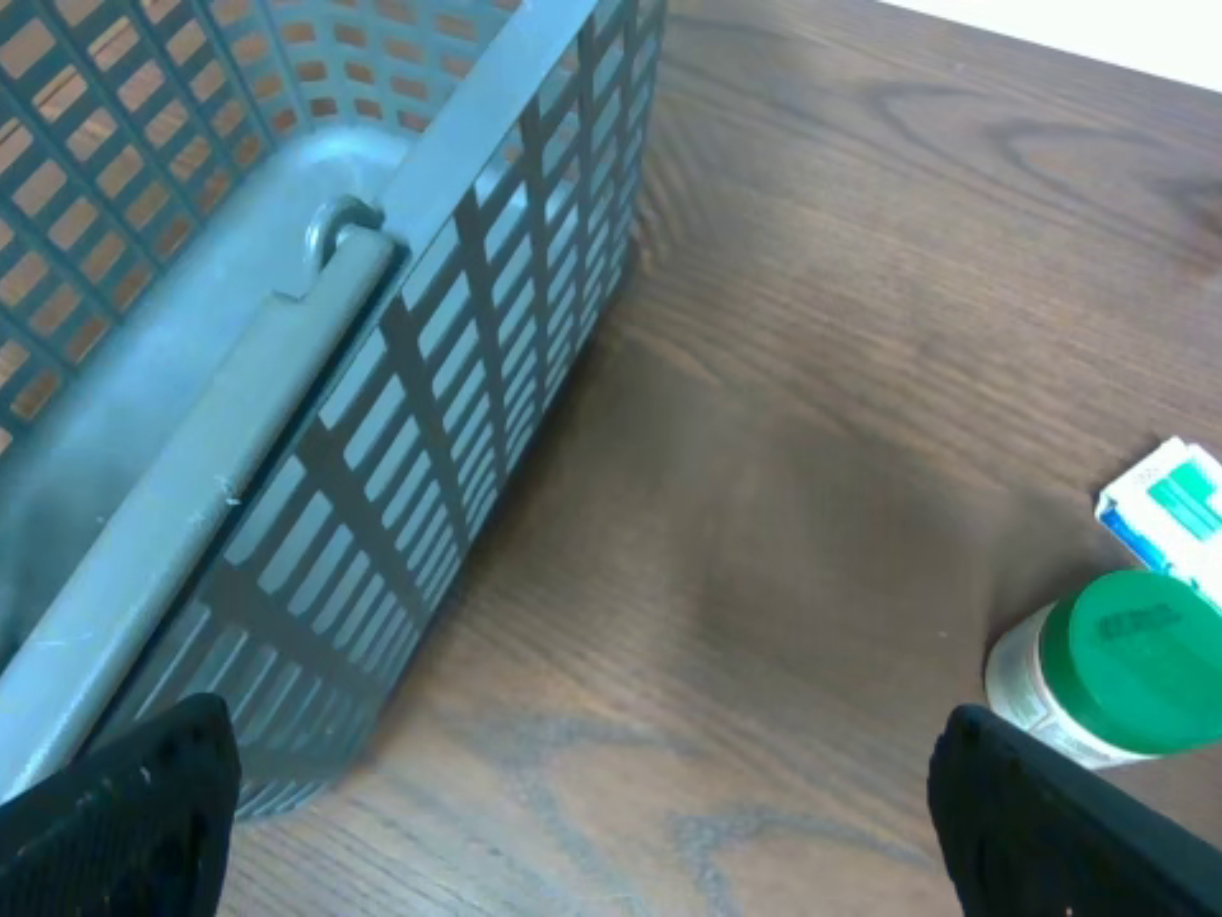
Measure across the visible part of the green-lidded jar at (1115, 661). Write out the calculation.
True span: about 6.6 cm
Edge pixels: (1099, 578), (1135, 760)
Apparent span = sqrt((1135 - 1099)^2 + (760 - 578)^2) = 186 px
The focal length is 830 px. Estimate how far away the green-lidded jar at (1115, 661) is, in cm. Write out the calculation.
Distance = focal length * true span / apparent span = 830 * 6.6 / 186 = 29.5 cm
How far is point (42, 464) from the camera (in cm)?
42.0
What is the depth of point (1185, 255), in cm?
47.6
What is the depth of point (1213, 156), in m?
0.507
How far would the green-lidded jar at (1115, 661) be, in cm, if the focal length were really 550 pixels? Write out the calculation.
Distance = focal length * true span / apparent span = 550 * 6.6 / 186 = 19.5 cm
